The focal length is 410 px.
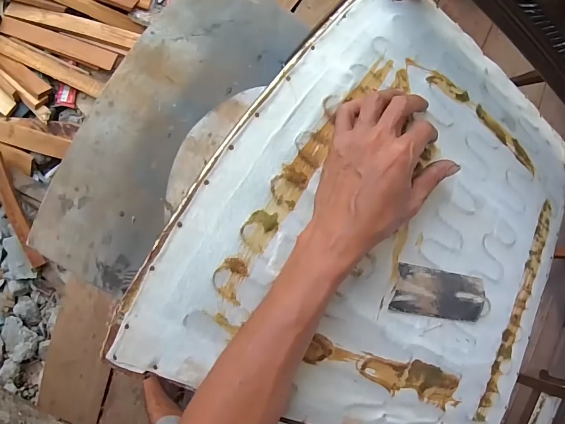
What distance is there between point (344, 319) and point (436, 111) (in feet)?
0.744

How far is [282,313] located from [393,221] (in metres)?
0.116

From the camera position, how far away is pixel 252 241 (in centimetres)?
33.4

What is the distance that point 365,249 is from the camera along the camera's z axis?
1.052 feet

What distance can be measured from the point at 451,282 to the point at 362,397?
147mm

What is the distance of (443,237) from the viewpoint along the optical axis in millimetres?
385

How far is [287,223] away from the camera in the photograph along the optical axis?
34.3 centimetres

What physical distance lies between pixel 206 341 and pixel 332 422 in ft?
0.498

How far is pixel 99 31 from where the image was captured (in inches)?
44.04

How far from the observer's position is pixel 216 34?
72.8 centimetres

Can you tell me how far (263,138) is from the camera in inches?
13.64

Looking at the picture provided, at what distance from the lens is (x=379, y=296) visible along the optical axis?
0.366 meters

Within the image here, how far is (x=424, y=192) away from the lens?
33.9cm

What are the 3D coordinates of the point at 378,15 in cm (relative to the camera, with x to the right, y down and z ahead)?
(8.8, -20.6, 38.2)

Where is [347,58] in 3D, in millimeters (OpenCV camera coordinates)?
(56, -146, 365)

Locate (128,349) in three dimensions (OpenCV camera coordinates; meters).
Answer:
(-0.135, 0.108, 0.310)
